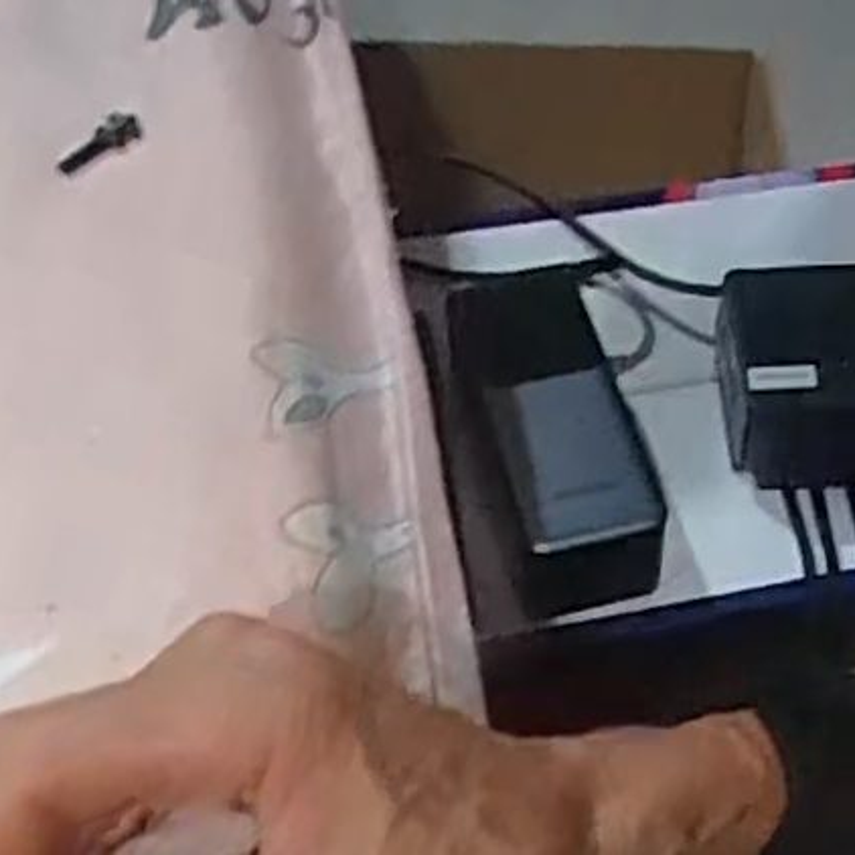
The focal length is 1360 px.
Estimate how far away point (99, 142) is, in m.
0.42
